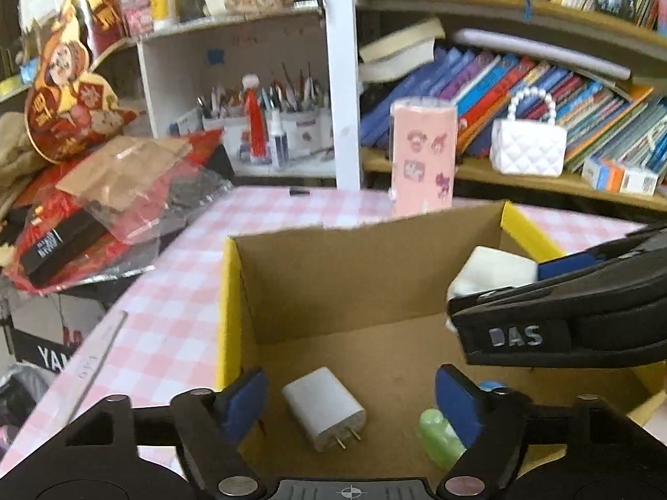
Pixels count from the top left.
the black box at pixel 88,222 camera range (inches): 17.9
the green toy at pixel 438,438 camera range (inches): 9.0
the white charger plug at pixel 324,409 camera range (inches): 10.3
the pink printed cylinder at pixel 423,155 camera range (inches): 17.7
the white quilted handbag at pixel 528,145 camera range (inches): 20.9
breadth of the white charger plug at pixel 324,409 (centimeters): 4.2
